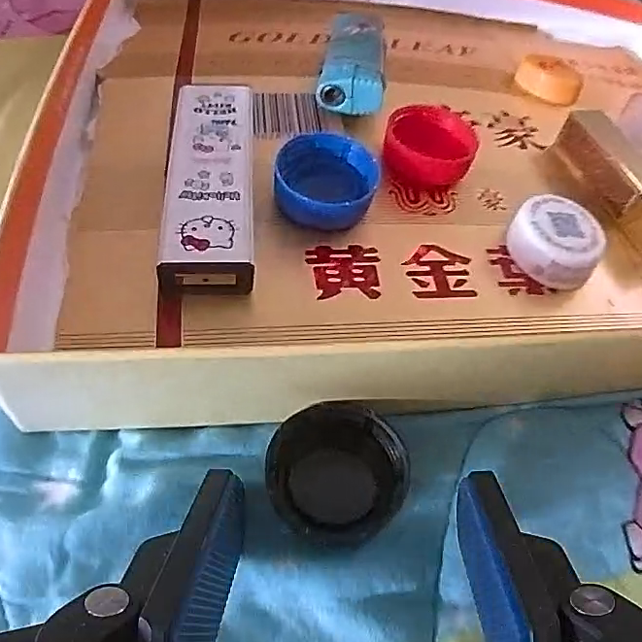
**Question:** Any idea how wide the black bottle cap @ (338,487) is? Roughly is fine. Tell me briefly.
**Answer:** Approximately 3 cm.

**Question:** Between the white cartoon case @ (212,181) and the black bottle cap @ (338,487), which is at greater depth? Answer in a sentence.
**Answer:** The more distant is the white cartoon case.

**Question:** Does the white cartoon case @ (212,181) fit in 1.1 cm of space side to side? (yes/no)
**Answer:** no

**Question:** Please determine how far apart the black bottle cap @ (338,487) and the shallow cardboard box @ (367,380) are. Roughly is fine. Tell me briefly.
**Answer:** Somewhere around 2 cm.

